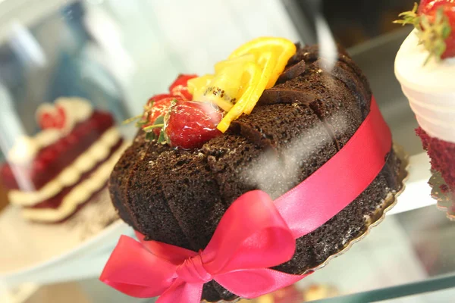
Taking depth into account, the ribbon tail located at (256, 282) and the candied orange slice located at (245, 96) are 107 millimetres apart.
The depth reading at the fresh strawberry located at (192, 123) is 414 millimetres.
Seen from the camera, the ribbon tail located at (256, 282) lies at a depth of 416 millimetres.
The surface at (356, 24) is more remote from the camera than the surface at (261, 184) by 179 millimetres.
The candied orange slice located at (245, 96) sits 420 millimetres from the camera.
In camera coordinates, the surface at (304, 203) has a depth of 401 millimetres.
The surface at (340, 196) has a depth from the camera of 411 millimetres.
